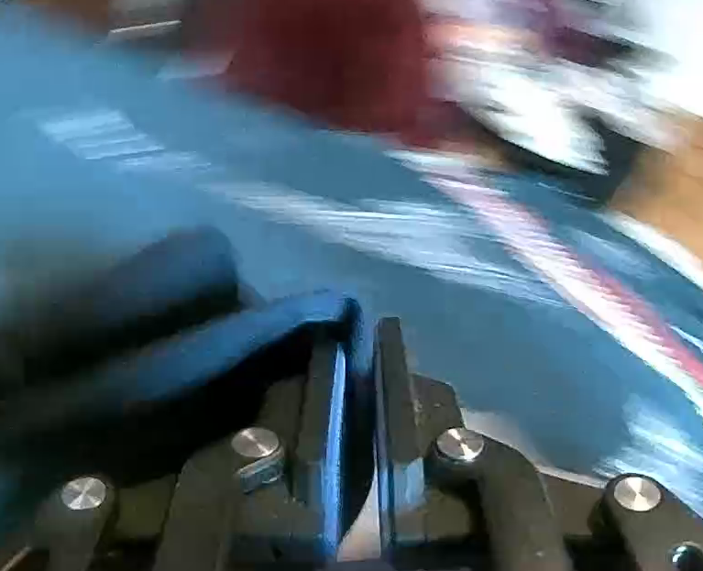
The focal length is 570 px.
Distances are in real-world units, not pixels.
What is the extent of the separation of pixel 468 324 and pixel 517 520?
1.803 ft

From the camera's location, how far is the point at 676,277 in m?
1.065

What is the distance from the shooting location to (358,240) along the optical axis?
0.692m

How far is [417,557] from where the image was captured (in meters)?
0.078

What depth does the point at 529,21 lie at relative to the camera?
1.649m

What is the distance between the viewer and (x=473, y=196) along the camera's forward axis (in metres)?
1.095

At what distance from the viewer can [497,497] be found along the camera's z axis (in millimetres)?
76

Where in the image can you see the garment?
[116,340]

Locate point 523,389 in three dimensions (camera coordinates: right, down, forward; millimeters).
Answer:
(167, 107, 536)

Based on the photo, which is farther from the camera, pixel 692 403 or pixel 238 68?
pixel 238 68

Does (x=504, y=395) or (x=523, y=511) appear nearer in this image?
(x=523, y=511)

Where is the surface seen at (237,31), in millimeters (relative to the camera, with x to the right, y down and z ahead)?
(-294, -632, 1310)

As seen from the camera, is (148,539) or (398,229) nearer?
(148,539)

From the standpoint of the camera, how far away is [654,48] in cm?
161.5

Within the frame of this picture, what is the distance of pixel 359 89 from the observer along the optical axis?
1.420 m

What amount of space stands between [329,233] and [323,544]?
0.608m

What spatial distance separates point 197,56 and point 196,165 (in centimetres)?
82.0

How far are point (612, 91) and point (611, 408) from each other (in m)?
1.365
